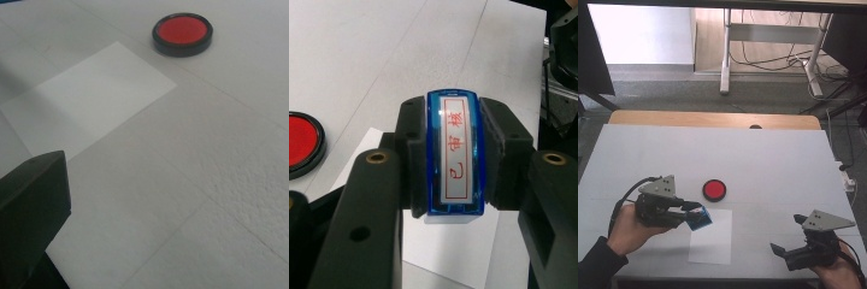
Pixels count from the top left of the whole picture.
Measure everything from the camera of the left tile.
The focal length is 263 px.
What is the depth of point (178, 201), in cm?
19.4
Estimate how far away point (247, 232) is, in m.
0.178
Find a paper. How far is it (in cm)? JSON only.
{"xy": [89, 97], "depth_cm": 26.1}
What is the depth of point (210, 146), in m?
0.220
